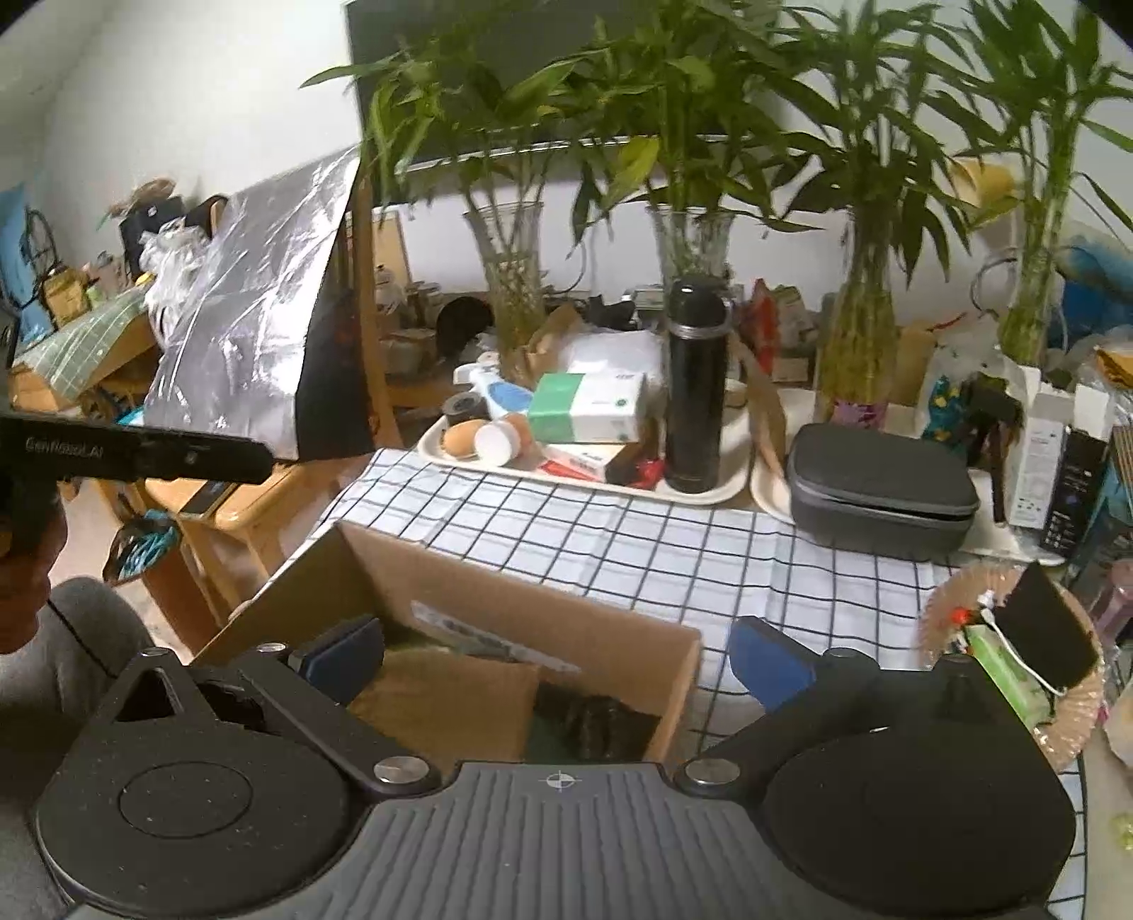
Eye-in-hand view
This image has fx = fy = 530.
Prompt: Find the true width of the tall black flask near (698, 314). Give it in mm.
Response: ~58 millimetres

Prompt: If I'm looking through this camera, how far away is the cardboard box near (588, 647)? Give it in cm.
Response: ~29.3 centimetres

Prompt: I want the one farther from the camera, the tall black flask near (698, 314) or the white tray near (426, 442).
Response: the white tray

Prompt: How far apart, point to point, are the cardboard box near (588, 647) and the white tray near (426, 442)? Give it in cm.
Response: ~49.9 centimetres

